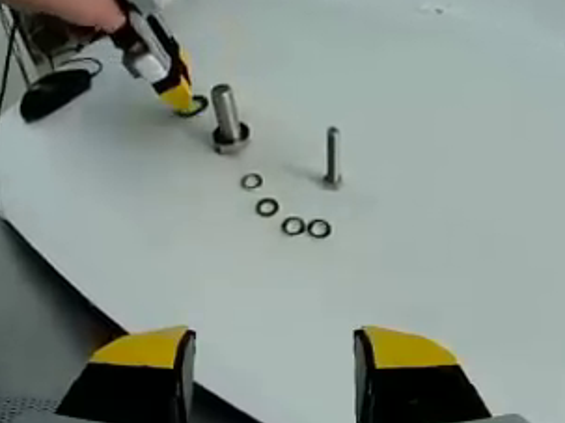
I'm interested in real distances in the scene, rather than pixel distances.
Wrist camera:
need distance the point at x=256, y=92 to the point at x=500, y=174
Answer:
roughly 27.7 cm
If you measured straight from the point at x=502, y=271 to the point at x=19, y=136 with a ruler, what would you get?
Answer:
roughly 56.3 cm
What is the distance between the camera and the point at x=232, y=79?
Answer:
roughly 45.1 cm
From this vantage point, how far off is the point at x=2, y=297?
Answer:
roughly 29.3 cm
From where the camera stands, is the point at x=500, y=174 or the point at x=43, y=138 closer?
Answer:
the point at x=500, y=174
